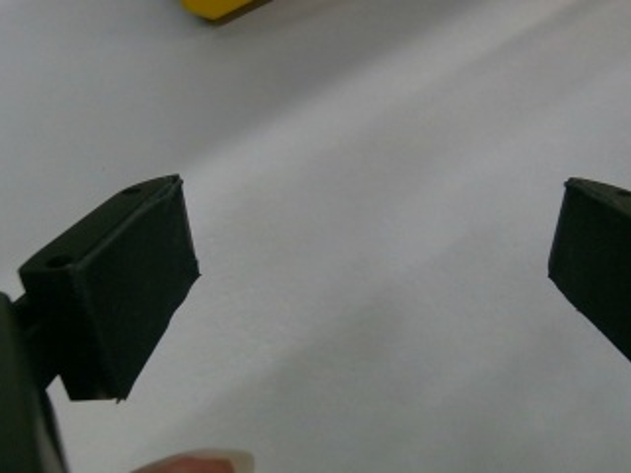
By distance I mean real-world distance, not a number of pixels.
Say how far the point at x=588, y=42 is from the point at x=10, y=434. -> 23.1 cm
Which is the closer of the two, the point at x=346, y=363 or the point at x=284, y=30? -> the point at x=346, y=363
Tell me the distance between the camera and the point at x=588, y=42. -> 18.2 cm
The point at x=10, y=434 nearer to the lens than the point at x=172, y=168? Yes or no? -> yes
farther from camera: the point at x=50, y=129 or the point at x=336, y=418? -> the point at x=50, y=129
